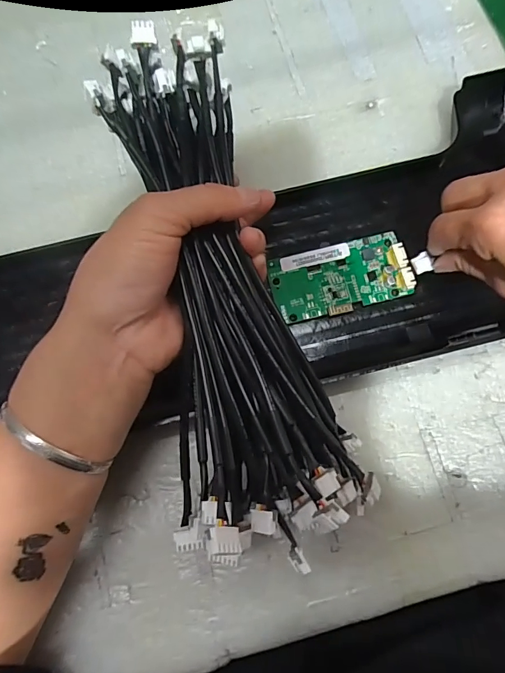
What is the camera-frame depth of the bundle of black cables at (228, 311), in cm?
20.8
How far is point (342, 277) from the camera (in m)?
0.282
